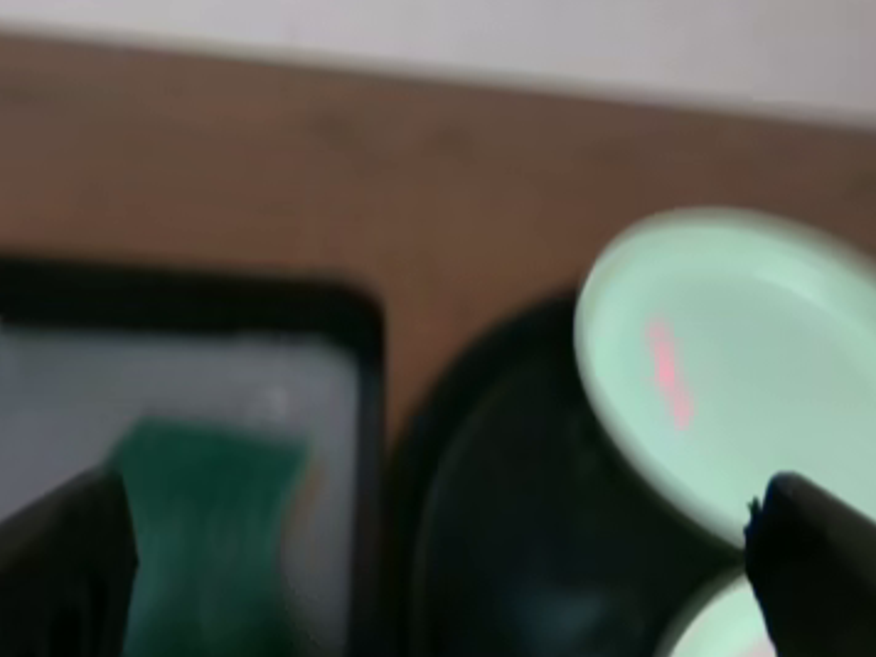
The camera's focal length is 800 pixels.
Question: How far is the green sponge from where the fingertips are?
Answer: approximately 189 millimetres

